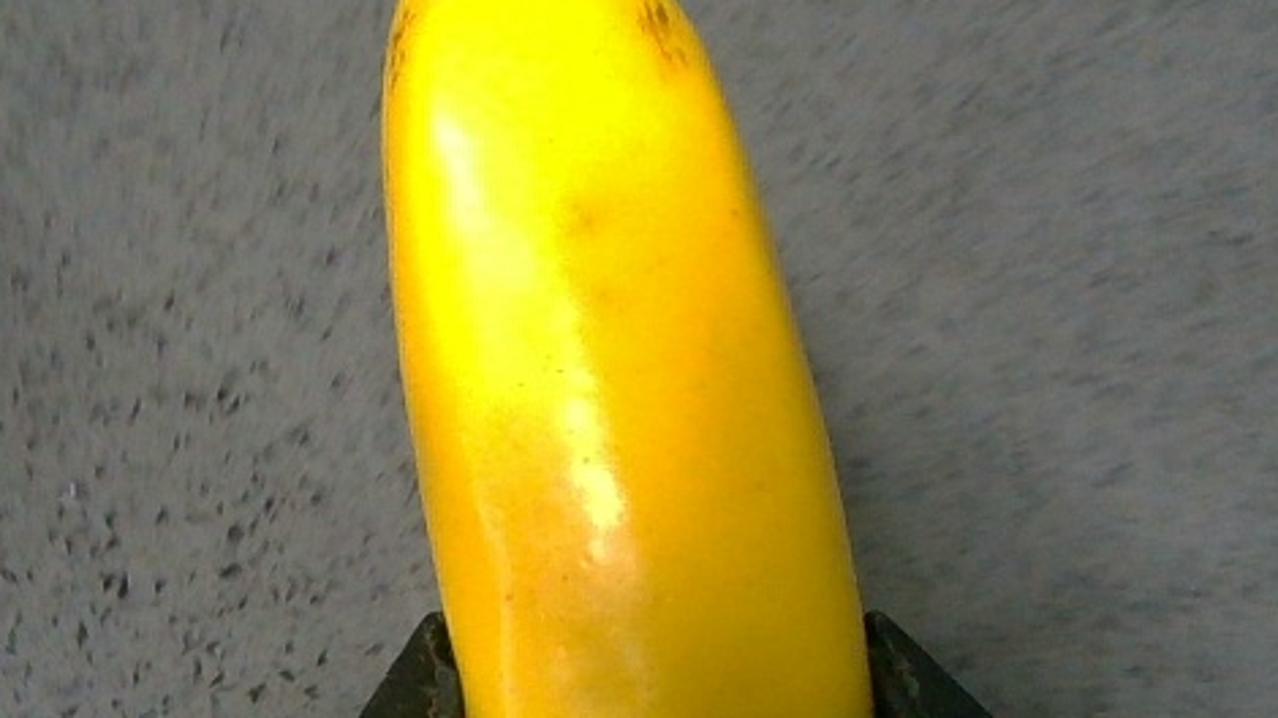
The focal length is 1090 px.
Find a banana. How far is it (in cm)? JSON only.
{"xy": [626, 518], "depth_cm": 7.7}
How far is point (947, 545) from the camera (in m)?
0.159
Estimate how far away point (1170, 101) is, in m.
0.192
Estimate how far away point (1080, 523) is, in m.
0.162
